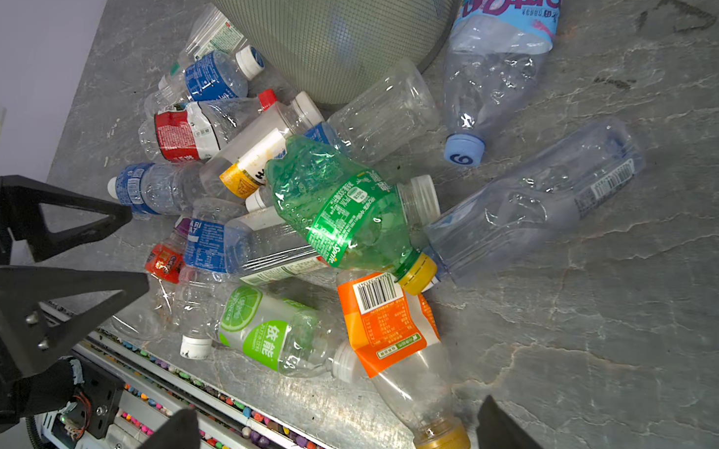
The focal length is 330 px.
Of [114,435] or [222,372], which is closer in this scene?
[222,372]

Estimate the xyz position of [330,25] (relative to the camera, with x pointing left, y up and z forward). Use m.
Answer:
(0.024, 0.146, 0.267)

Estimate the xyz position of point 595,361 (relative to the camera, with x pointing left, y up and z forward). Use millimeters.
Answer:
(-177, -98, 260)

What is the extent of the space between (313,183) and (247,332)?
147mm

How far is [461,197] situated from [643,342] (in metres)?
0.17

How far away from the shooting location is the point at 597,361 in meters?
0.26

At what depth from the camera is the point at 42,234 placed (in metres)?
0.25

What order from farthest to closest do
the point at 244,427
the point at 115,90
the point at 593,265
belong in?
the point at 115,90 → the point at 244,427 → the point at 593,265

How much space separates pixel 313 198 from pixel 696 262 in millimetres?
282

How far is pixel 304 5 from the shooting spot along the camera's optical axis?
24.7cm

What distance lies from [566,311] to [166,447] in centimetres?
28.8

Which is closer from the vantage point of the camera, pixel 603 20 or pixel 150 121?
pixel 603 20

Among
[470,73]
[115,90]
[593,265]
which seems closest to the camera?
[593,265]

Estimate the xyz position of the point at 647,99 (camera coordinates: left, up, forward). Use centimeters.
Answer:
(-23.3, 9.4, 29.1)

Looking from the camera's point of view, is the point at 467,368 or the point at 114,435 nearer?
the point at 467,368

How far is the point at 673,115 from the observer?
0.926 ft

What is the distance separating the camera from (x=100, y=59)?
0.61 m

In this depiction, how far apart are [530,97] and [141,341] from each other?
52.5 centimetres

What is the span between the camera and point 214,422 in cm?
36.7

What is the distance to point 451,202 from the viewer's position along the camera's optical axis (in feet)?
1.06

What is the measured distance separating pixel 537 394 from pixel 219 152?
0.38 m

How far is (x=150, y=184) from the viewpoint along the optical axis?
1.283ft

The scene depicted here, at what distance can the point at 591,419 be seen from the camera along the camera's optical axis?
25.2 cm
